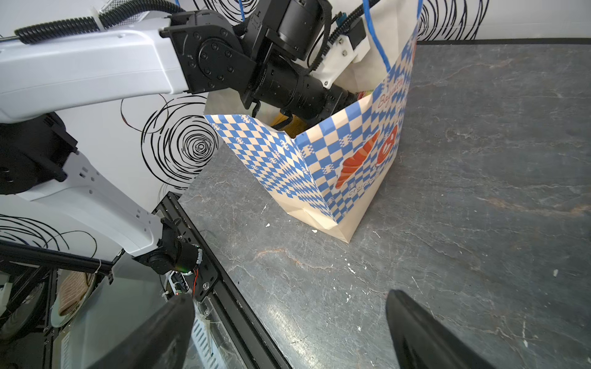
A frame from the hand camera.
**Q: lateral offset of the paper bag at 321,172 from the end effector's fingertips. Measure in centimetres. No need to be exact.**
3 centimetres right

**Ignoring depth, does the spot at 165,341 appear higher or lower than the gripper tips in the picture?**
lower

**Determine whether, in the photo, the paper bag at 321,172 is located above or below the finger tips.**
above

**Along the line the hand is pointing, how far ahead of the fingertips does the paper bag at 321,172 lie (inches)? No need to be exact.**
5 inches

